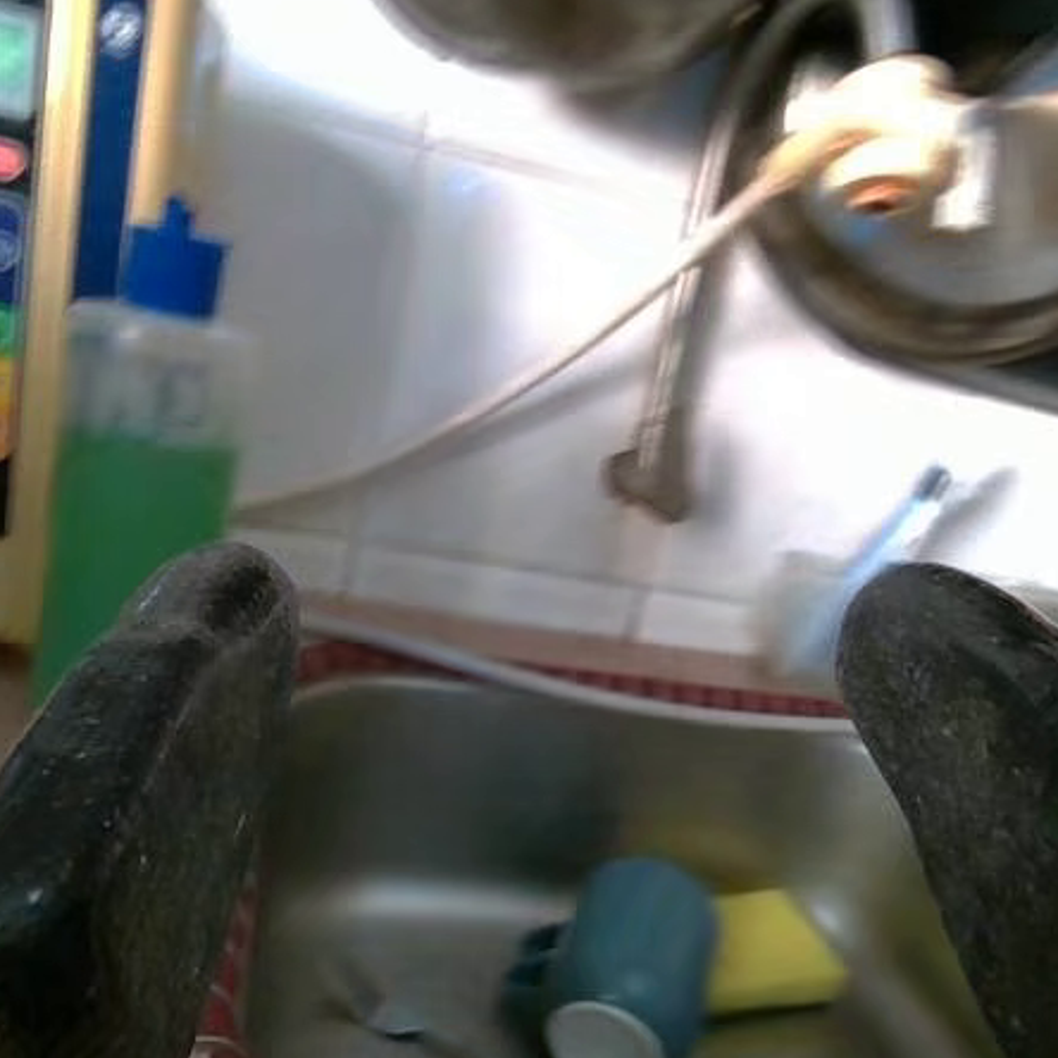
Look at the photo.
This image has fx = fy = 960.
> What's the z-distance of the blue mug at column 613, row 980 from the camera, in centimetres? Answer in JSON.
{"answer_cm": 44.9}
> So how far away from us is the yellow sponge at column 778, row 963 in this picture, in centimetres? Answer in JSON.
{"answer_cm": 54.4}
